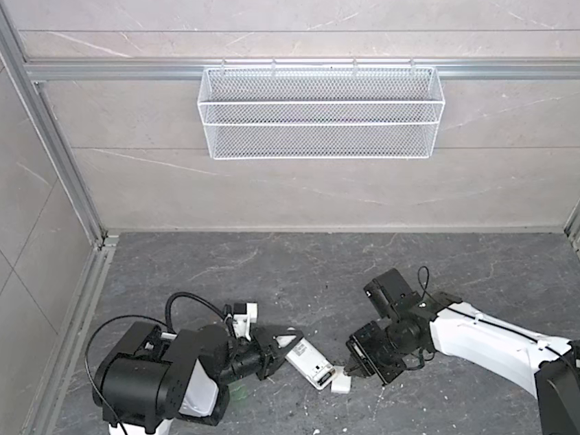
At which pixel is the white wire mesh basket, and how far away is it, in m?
(238, 121), 0.955 m
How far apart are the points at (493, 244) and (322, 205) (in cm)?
42.4
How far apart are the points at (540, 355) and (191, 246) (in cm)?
86.7
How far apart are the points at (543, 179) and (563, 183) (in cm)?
5.7
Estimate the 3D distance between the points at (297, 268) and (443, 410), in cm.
44.8
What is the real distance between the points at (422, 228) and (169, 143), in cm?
63.6
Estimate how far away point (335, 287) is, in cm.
112.2
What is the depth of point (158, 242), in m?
1.219
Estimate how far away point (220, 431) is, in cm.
91.2
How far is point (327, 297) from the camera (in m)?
1.106
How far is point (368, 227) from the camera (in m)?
1.259
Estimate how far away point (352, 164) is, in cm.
111.6
